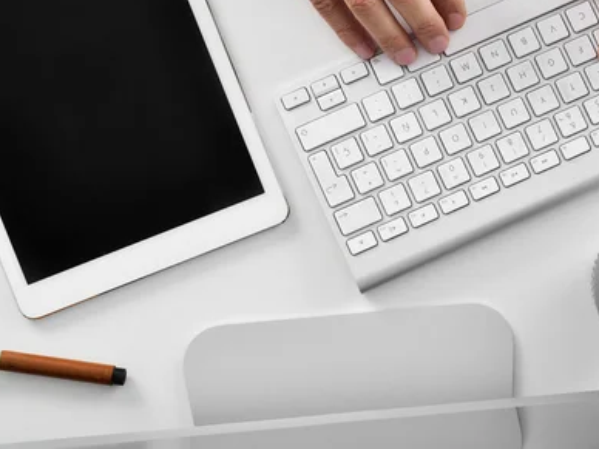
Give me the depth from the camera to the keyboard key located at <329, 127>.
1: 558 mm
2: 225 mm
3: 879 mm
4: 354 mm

3

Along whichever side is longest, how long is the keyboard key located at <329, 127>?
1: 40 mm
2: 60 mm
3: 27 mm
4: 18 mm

1

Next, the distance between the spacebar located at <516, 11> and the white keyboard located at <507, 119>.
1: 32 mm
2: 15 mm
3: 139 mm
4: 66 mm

4

